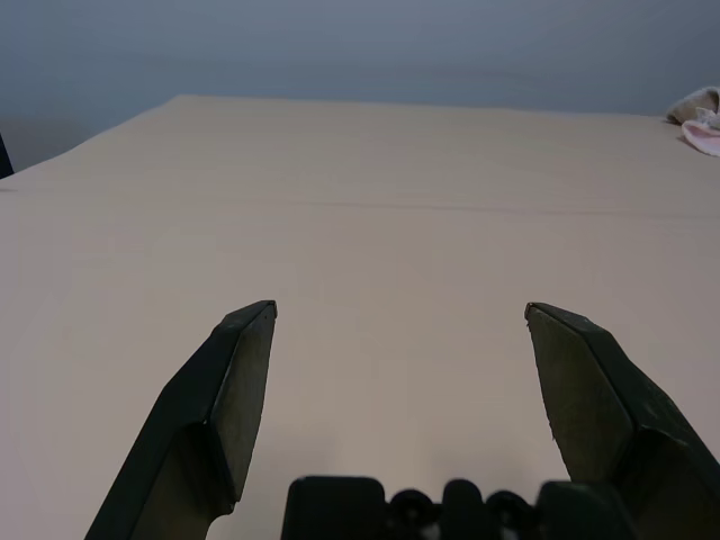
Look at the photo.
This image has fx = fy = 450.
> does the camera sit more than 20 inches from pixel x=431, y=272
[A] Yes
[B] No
B
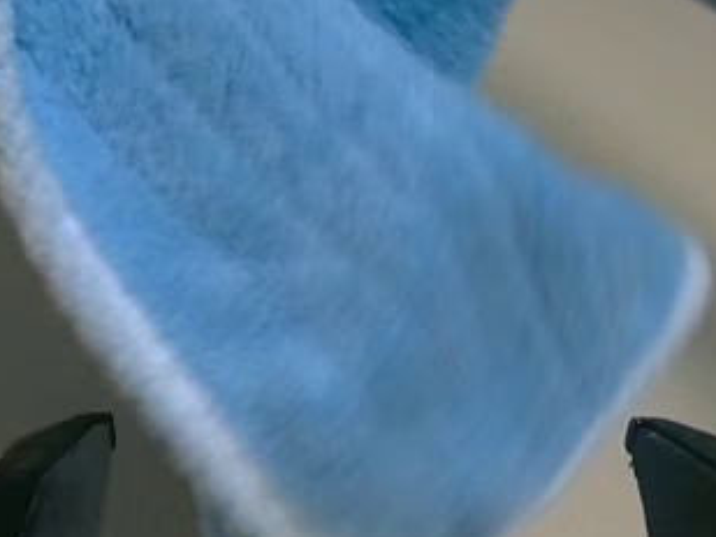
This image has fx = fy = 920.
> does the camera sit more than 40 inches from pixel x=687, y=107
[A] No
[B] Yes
A
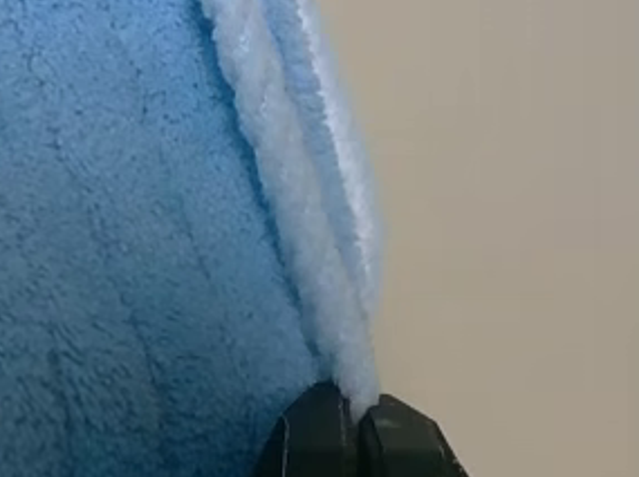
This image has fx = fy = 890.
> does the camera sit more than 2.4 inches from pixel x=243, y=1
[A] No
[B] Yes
B
